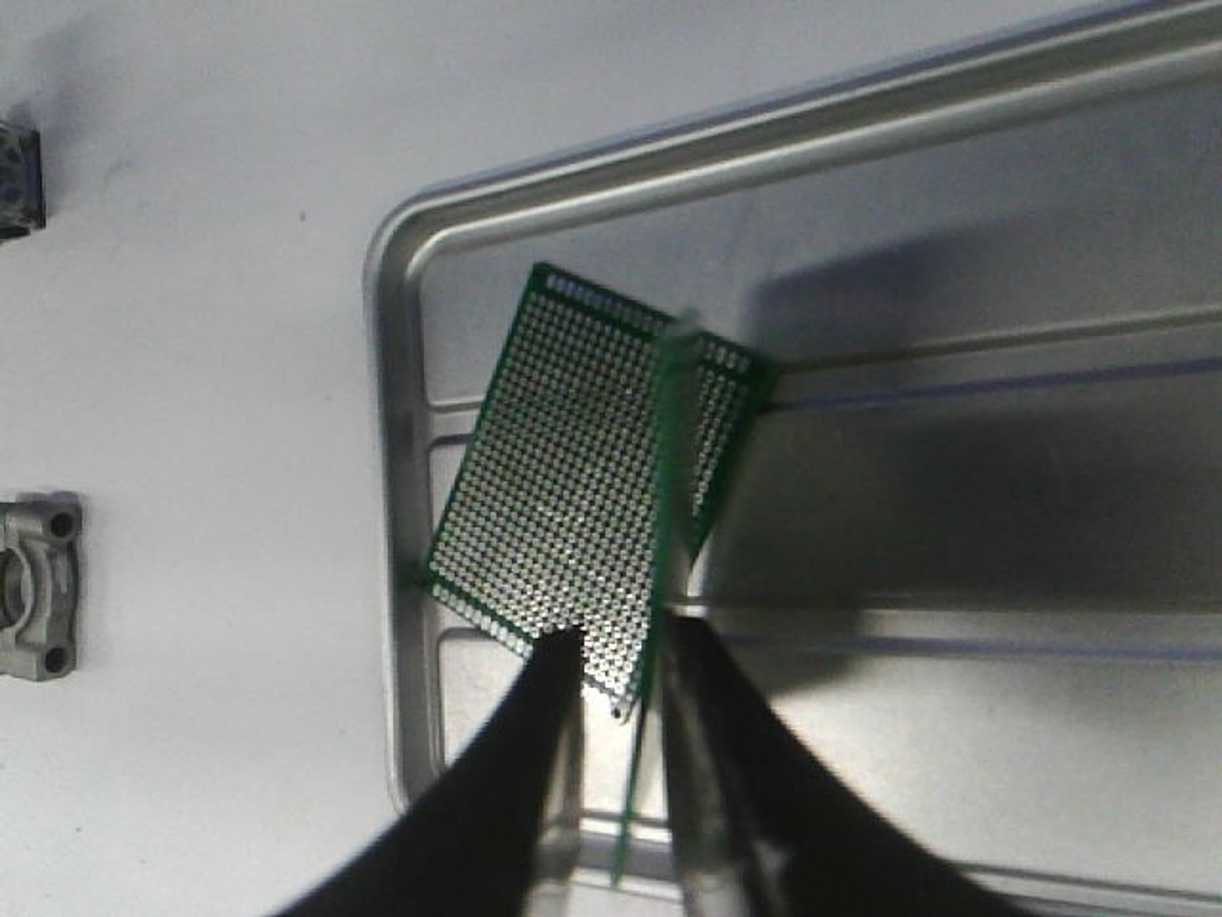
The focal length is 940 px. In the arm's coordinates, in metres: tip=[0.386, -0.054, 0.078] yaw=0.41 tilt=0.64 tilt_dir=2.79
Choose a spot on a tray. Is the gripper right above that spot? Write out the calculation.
Tray: pixel (961, 564)
Spot straight below the gripper: (802, 624)
Error right in the picture ≈ 0.029 m
Error up in the picture ≈ 0.011 m
Picture right, in the arm's axes = (cos(yaw), sin(yaw)) = (cos(0.41), sin(0.41)) = (0.917, 0.399)
Picture up, in the arm's axes = (-sin(yaw), cos(yaw)) = (-0.399, 0.917)
Move = error right × picture right + error up × picture up = 0.029 × (0.917, 0.399) + 0.011 × (-0.399, 0.917) = (0.022, 0.022) m
Goal = tip + move = (0.386, -0.054) + (0.022, 0.022) = (0.408, -0.032) m
Length of the move = √(0.022² + 0.022²) = 0.031 m
Lined up (within 0.02 m)? 0.031 ≥ 0.02, so no
